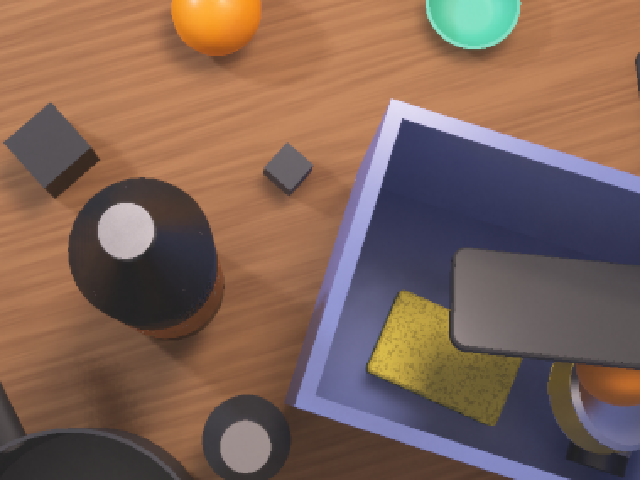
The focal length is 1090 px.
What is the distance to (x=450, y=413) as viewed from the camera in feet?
2.882

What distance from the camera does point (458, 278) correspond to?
0.735m

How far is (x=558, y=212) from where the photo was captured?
797 millimetres

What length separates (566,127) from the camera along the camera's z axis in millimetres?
920

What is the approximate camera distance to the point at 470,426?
2.880ft

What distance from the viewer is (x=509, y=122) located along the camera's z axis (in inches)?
36.12

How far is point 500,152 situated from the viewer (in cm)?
69.4

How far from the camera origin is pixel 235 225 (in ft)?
2.926
